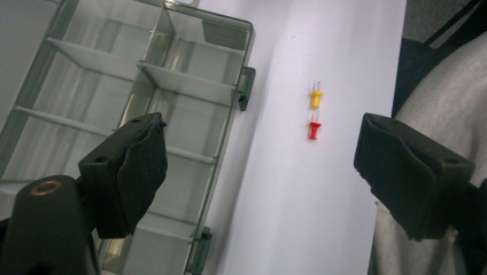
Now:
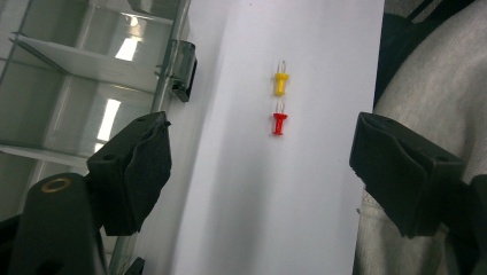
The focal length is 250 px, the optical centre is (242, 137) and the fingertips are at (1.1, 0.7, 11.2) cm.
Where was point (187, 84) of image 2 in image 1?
[249, 98]
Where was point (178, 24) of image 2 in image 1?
[247, 54]
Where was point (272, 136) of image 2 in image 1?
[308, 140]
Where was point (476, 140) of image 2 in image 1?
[478, 150]
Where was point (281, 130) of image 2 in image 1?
[316, 135]
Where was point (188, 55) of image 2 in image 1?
[251, 77]
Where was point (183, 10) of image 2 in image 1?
[251, 45]
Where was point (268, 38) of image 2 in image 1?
[306, 63]
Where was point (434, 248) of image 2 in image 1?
[443, 248]
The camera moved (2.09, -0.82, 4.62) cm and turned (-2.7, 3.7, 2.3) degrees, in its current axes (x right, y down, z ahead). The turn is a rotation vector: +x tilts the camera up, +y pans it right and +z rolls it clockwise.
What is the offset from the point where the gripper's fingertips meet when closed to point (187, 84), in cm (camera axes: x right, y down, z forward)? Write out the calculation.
Match in image 1: (249, 98)
Lens distortion: small
Without the rotation = (249, 98) rotated by (2.7, -3.7, -2.3) degrees = (231, 86)
Parallax in x = 231 - 187 = 44 px
Pixels from centre = 231 - 242 = -11 px
Depth = (focal length * move right - pixels from centre * move ahead) / parallax = (250 * 2.09 - (-11) * 4.62) / 44 = (522.5 - (-50.82)) / 44 = 573.32 / 44 = 13.0 cm
Right of the camera = (x - centre x) * depth / focal length = (187 - 242) * 13.0 / 250 = -2.9 cm
Down from the camera = (y - centre y) * depth / focal length = (84 - 137) * 13.0 / 250 = -2.8 cm
From the fingertips = (right, down, depth) - fingertips = (-2.9, -2.8, 13.0) - (1.1, 0.7, 11.2) = (-4.0, -3.5, 1.8) cm
Between the fingers? no
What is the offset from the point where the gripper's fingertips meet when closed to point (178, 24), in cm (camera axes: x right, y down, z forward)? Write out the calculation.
Match in image 1: (247, 54)
Lens distortion: small
Without the rotation = (247, 54) rotated by (2.7, -3.7, -2.3) degrees = (227, 41)
Parallax in x = 227 - 178 = 49 px
Pixels from centre = 227 - 242 = -15 px
Depth = (focal length * move right - pixels from centre * move ahead) / parallax = (250 * 2.09 - (-15) * 4.62) / 49 = (522.5 - (-69.3)) / 49 = 591.8 / 49 = 12.1 cm
Right of the camera = (x - centre x) * depth / focal length = (178 - 242) * 12.1 / 250 = -3.1 cm
Down from the camera = (y - centre y) * depth / focal length = (24 - 137) * 12.1 / 250 = -5.5 cm
From the fingertips = (right, down, depth) - fingertips = (-3.1, -5.5, 12.1) - (1.1, 0.7, 11.2) = (-4.2, -6.2, 0.9) cm
Between the fingers? no
